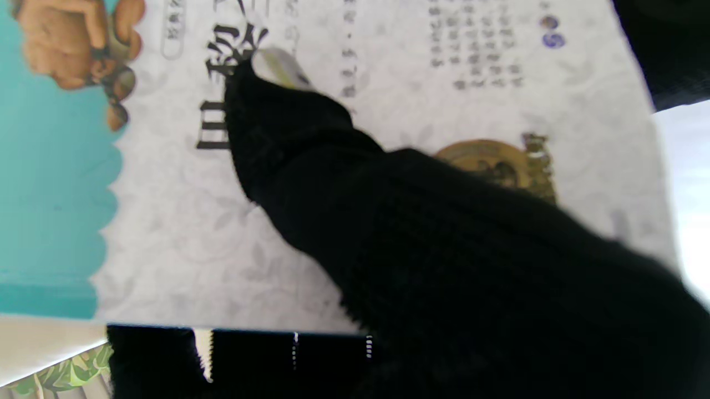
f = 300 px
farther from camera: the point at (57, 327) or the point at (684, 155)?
point at (684, 155)
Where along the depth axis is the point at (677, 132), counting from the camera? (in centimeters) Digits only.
98.0
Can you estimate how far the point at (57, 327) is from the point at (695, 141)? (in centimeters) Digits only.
163.1
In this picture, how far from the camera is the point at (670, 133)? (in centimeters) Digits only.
99.5
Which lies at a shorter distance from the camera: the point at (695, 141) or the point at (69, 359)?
point at (69, 359)
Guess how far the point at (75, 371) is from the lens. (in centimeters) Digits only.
37.3
